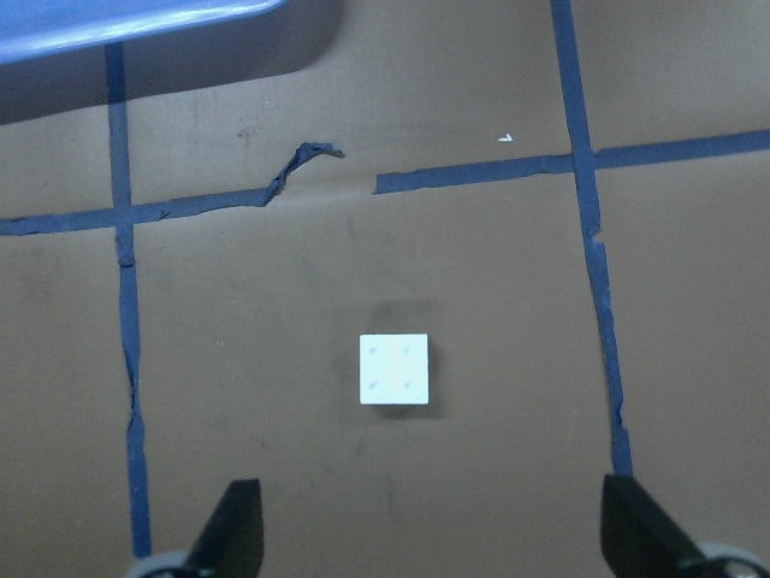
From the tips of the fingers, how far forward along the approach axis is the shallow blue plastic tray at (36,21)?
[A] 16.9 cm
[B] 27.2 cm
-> A
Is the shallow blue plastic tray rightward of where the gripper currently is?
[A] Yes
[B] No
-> B
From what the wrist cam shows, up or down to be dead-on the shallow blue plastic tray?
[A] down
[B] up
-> B
